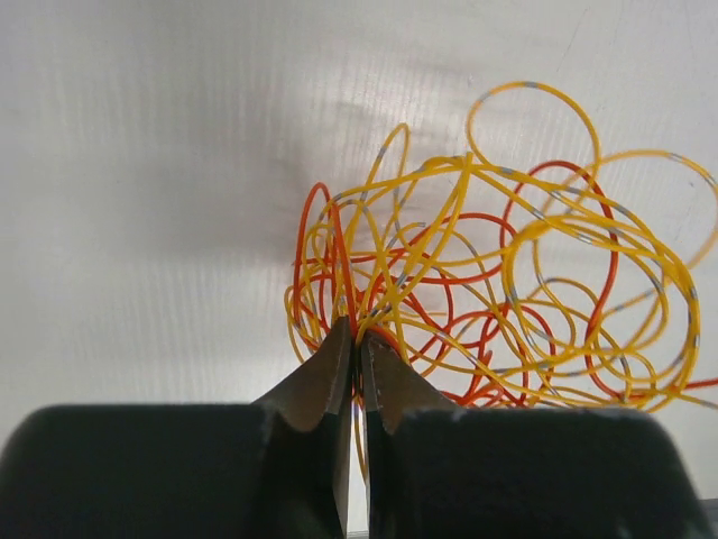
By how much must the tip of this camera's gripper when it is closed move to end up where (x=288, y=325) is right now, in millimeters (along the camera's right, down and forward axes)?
(-24, 3, 47)

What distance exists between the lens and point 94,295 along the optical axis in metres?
0.180

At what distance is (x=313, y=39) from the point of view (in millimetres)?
153

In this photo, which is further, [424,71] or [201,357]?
[201,357]

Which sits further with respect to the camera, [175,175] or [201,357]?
[201,357]

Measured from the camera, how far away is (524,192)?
7.44 inches

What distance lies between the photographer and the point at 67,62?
0.476ft

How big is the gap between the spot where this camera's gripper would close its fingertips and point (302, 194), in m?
0.060

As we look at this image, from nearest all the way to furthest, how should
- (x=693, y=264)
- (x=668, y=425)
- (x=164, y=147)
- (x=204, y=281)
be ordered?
(x=164, y=147) → (x=204, y=281) → (x=693, y=264) → (x=668, y=425)

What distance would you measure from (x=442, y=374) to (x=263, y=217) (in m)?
0.120

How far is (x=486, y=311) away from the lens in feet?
0.701

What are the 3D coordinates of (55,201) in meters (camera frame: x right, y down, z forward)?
(-0.107, -0.029, 0.162)

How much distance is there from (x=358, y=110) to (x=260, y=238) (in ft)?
0.208

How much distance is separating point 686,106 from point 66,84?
9.73 inches

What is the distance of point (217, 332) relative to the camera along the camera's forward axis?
195 millimetres

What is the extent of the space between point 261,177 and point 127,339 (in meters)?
0.092

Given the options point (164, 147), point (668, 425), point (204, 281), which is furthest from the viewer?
point (668, 425)

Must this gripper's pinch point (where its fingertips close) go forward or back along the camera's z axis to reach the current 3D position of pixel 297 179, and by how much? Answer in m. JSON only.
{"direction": "forward", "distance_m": 0.023}

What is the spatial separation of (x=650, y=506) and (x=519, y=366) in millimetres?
216

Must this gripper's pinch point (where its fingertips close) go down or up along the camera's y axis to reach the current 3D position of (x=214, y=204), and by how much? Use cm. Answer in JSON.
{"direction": "up", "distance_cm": 4.7}

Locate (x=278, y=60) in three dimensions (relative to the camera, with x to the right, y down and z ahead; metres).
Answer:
(-0.024, -0.078, 0.154)

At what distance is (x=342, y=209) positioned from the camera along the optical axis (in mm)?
179

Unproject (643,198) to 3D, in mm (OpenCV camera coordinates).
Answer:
(140, -39, 202)

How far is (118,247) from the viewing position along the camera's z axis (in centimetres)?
17.3

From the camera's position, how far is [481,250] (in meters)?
0.199

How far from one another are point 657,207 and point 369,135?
0.483 feet

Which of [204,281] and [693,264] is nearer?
[204,281]
